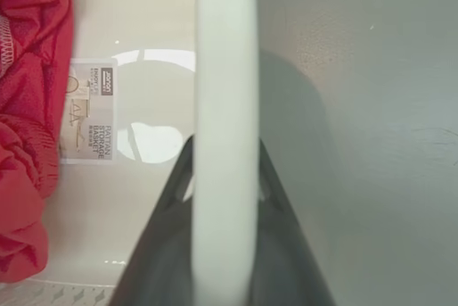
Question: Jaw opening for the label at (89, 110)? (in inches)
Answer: 1.0 in

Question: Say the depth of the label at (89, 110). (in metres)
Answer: 0.244 m

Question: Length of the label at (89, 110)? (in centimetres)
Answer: 5.5 cm

